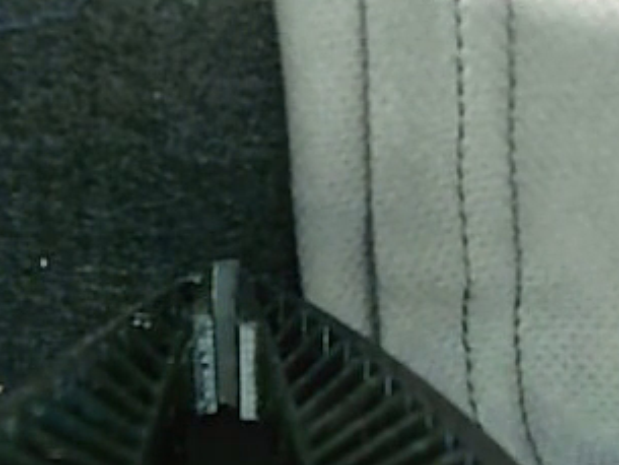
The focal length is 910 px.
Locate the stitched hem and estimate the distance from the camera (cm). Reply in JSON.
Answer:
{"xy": [419, 88], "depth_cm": 12.3}

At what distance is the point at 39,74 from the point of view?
4.82 inches

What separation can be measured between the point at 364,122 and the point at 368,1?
16 millimetres

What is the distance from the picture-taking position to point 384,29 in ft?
0.400

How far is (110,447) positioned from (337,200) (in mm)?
46

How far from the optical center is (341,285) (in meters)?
0.129

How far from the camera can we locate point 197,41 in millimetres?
121

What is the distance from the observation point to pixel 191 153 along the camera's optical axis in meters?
0.126

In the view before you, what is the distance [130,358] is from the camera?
0.111 metres

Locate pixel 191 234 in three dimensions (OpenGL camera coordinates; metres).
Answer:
(-0.017, 0.000, -0.130)

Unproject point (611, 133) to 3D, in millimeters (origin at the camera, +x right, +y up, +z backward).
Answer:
(43, 14, -128)

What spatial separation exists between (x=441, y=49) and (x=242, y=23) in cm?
2.7

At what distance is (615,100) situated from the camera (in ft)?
0.417

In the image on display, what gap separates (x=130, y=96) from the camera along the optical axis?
4.86 inches

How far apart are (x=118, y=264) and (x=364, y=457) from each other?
0.051 m
